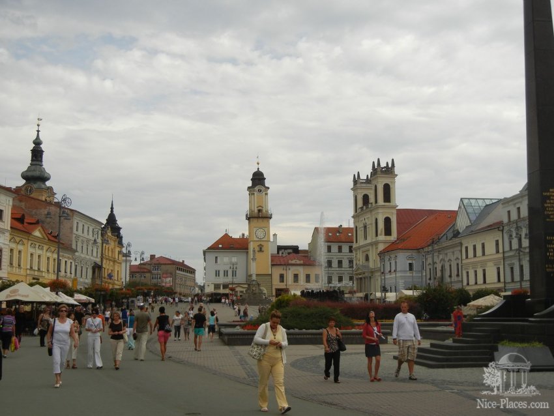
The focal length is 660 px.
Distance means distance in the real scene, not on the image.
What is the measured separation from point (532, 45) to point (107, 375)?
14.0m

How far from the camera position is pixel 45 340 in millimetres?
29812

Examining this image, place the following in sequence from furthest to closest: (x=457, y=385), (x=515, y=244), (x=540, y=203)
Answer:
(x=515, y=244), (x=540, y=203), (x=457, y=385)

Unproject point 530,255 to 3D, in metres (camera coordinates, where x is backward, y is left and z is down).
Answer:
(-17.34, -6.72, 1.27)

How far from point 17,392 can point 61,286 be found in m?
32.7

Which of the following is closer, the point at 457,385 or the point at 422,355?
the point at 457,385

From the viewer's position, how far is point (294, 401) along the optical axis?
11477 millimetres

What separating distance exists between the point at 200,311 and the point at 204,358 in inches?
208

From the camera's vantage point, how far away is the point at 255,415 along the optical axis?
988 cm

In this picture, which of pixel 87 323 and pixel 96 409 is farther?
pixel 87 323

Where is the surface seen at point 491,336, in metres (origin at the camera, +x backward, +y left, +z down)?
(-17.02, -5.58, 3.34)

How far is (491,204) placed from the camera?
7456cm

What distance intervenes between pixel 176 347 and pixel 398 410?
1760 centimetres

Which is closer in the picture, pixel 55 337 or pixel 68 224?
pixel 55 337

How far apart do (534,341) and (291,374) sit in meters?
5.98

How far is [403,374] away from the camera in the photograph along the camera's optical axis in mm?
15336

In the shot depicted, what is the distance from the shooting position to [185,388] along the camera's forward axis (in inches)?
511

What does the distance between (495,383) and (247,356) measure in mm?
10212

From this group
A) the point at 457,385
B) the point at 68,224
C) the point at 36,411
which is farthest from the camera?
the point at 68,224

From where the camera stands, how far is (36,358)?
20766mm

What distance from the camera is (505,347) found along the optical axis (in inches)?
639

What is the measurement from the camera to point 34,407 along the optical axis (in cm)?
1033

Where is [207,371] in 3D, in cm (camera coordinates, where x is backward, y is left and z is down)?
(-1667, 177, 417)
